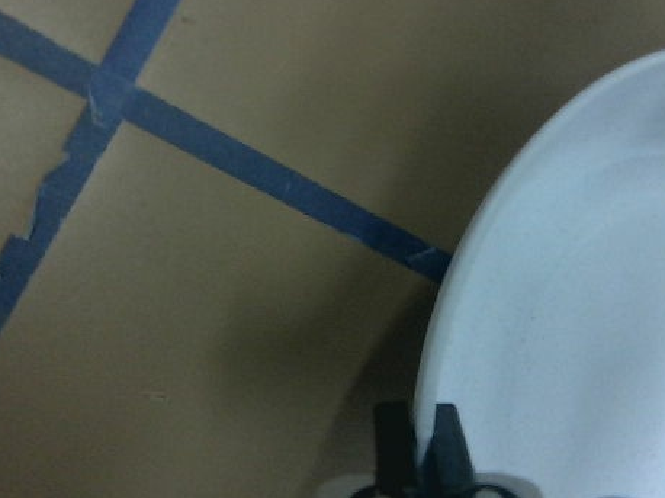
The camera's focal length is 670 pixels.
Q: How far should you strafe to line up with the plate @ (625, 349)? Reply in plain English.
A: It's 7.4 centimetres right.
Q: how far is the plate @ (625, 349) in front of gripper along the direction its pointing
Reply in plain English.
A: Approx. 6.1 centimetres.
